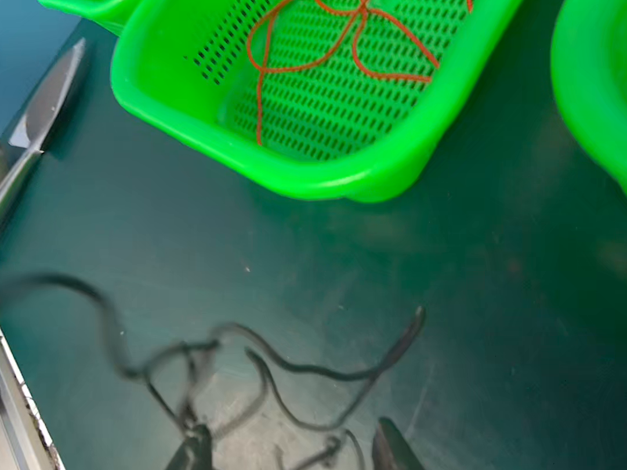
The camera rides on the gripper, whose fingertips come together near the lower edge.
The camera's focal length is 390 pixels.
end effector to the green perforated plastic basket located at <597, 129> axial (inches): 2.8
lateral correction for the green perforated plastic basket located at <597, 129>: right
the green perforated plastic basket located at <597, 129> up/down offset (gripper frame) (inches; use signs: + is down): -2.2
